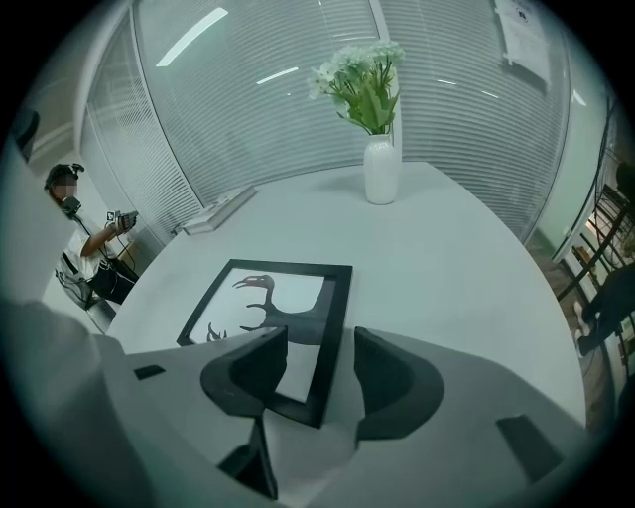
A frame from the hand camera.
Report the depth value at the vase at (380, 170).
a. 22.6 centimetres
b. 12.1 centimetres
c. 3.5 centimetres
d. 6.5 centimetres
a. 22.6 centimetres
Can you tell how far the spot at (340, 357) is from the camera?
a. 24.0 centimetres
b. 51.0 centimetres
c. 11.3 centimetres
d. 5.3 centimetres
c. 11.3 centimetres
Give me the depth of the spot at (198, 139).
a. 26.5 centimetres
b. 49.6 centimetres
b. 49.6 centimetres
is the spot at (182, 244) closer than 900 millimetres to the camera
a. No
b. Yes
b. Yes
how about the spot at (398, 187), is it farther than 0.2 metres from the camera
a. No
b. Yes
b. Yes
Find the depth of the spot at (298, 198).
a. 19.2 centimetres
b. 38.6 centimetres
b. 38.6 centimetres
